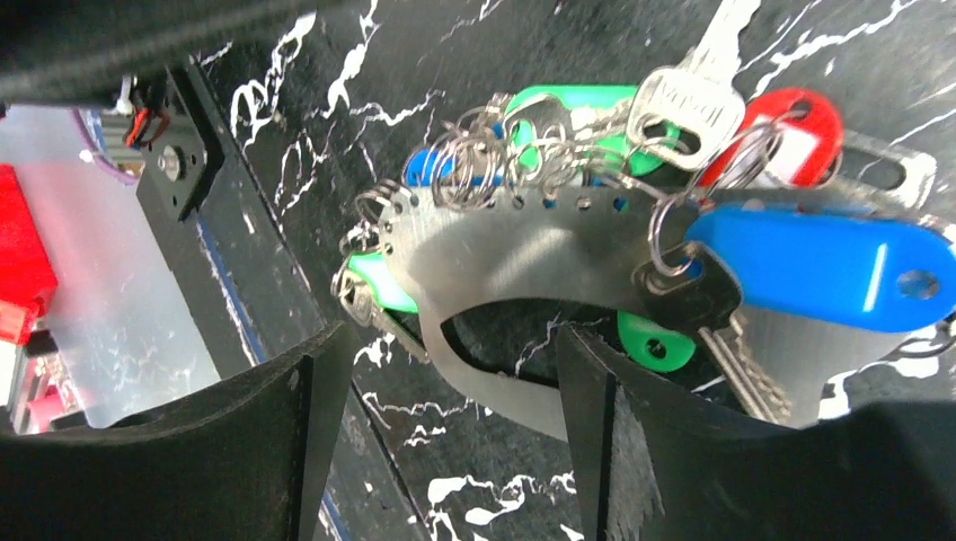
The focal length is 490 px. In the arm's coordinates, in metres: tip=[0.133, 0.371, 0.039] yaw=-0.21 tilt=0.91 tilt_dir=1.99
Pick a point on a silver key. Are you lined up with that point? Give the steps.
Silver key: at (688, 96)
Where the gripper would land if it went straight down: (497, 316)
Offset right in the image ≈ 0.060 m
Offset up in the image ≈ 0.065 m
Image right, in the arm's axes = (cos(yaw), sin(yaw)) = (cos(-0.21), sin(-0.21)) = (0.978, -0.208)
Image up, in the arm's axes = (-sin(yaw), cos(yaw)) = (0.208, 0.978)
Move = offset right × image right + offset up × image up = 0.060 × (0.978, -0.208) + 0.065 × (0.208, 0.978) = (0.072, 0.051) m
Target = tip + move = (0.133, 0.371) + (0.072, 0.051) = (0.205, 0.422) m
Distance to move = √(0.072² + 0.051²) = 0.088 m
Lined up (within 0.02 m)? 0.088 ≥ 0.02, so no
